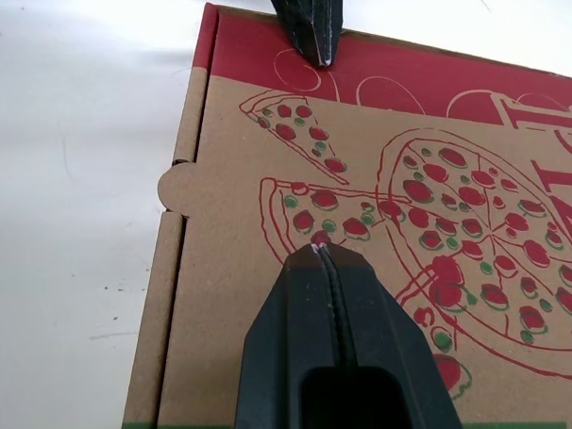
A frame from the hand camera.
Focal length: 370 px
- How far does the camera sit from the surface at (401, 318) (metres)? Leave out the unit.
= 0.068
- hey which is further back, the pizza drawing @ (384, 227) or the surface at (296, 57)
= surface at (296, 57)
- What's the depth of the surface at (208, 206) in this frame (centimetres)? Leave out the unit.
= 11.0
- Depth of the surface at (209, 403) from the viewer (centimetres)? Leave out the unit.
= 8.0
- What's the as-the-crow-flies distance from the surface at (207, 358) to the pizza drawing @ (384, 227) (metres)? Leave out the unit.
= 0.068
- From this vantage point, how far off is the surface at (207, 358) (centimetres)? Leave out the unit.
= 8.5
